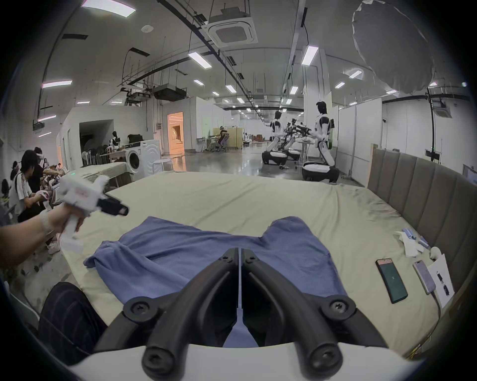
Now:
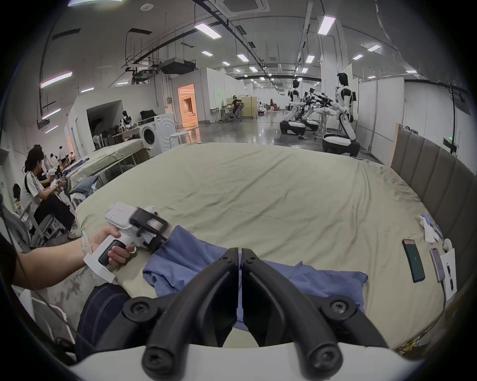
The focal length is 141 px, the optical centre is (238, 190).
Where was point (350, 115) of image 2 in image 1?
[328, 142]
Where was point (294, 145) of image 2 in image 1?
[275, 175]
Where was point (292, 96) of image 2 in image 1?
[274, 126]
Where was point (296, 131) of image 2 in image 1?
[277, 161]
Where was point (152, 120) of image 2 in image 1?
[138, 144]
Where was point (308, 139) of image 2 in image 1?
[289, 169]
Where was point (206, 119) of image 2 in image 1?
[192, 148]
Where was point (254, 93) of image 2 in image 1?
[241, 124]
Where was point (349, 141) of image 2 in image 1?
[328, 167]
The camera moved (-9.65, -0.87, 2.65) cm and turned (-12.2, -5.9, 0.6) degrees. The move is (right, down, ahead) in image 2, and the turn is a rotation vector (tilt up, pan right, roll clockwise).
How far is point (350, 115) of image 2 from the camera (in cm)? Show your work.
Same point in image 1: (328, 142)
Lens distortion: too large to triangulate
Estimated depth ≈ 173.8 cm
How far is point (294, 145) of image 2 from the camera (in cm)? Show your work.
Same point in image 1: (275, 175)
Lens distortion: too large to triangulate
Estimated depth ≈ 276.7 cm
